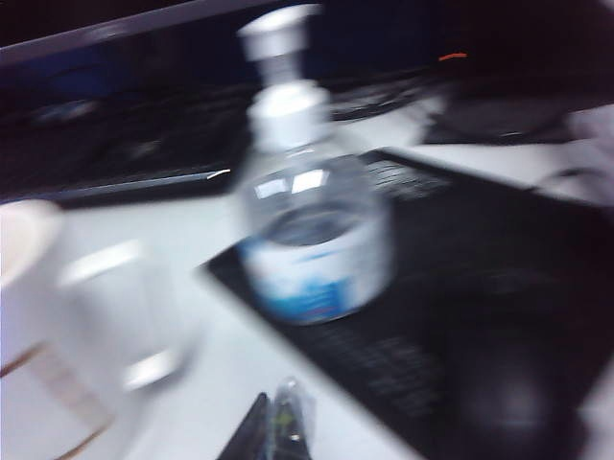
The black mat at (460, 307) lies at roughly 22 centimetres from the camera.
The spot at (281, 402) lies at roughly 23 centimetres from the camera.
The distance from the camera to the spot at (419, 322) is 25 centimetres.
